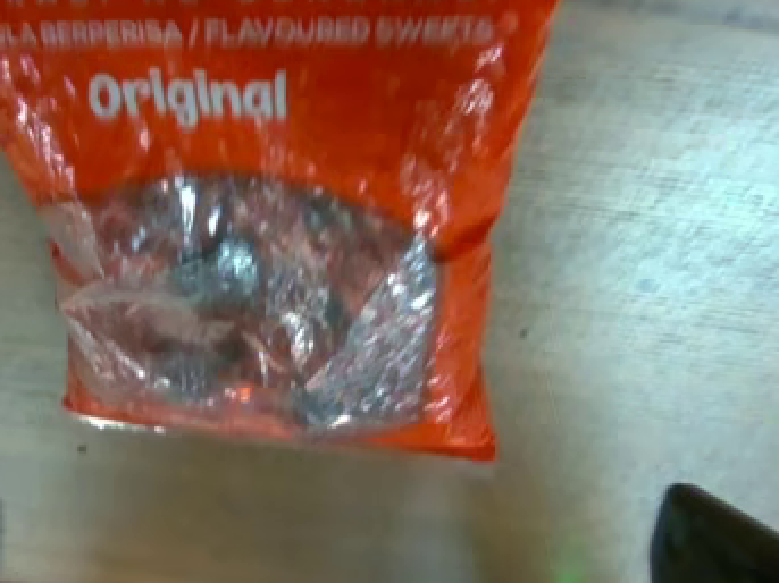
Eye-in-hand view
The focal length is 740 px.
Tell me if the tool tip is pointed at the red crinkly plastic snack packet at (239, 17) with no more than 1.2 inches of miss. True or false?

False.

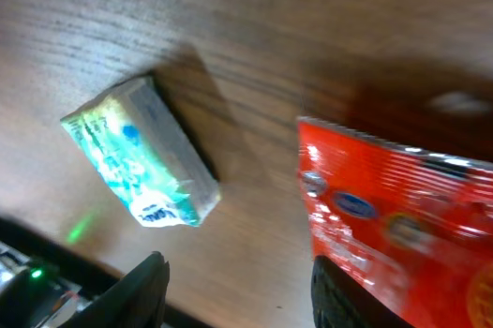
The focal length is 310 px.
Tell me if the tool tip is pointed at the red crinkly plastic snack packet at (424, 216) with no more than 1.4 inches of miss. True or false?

False.

